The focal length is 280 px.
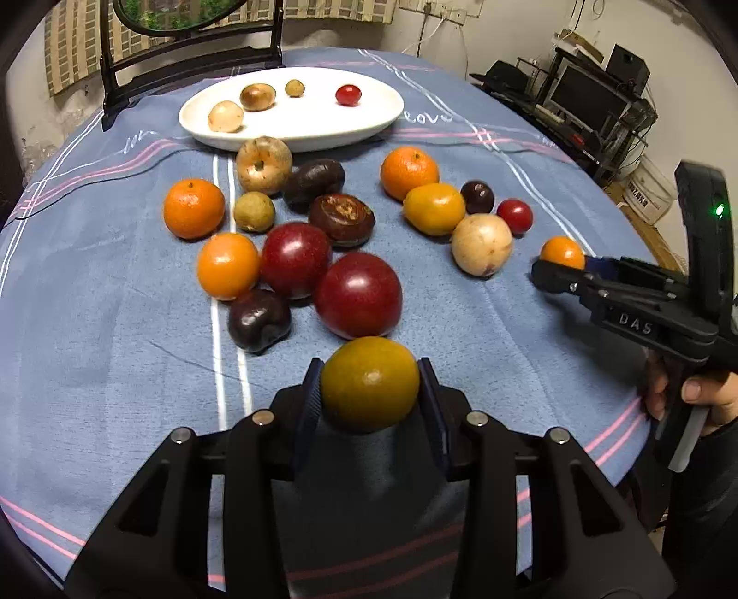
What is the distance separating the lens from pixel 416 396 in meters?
0.11

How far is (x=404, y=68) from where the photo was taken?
454 millimetres

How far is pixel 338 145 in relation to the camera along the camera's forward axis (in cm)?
22.3

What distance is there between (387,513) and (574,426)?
12.4cm

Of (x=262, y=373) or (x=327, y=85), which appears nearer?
(x=262, y=373)

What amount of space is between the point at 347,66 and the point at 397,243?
476mm

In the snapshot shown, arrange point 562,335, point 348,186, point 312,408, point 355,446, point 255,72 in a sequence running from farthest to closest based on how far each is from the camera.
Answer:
point 255,72
point 348,186
point 562,335
point 355,446
point 312,408

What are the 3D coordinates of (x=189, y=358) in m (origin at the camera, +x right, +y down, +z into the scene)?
(-0.092, 0.034, 0.123)

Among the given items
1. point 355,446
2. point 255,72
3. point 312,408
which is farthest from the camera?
point 255,72

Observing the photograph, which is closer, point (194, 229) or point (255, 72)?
point (194, 229)

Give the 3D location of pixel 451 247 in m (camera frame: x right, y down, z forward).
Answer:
(0.054, -0.029, 0.179)

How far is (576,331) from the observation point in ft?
0.55

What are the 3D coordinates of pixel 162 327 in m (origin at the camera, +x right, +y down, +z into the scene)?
(-0.115, 0.020, 0.128)

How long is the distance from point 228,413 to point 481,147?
1.166 ft

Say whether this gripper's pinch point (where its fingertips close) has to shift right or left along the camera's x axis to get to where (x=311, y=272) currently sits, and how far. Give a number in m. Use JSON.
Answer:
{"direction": "left", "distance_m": 0.027}

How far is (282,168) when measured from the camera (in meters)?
0.18

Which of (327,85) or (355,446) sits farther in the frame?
(327,85)

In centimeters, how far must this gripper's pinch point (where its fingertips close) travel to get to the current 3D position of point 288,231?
7.5

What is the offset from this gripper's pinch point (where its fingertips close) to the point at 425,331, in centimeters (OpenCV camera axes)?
(3.1, -1.3, 2.1)

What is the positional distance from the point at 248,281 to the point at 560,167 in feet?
1.38

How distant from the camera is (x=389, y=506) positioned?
0.319ft

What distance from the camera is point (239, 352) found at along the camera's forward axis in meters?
0.13

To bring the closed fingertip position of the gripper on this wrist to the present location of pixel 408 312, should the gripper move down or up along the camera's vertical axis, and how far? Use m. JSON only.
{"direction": "up", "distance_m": 0.024}

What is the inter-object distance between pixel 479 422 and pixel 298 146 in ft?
0.73

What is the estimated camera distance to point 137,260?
146mm

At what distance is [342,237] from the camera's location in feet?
0.54

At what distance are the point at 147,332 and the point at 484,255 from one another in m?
0.20
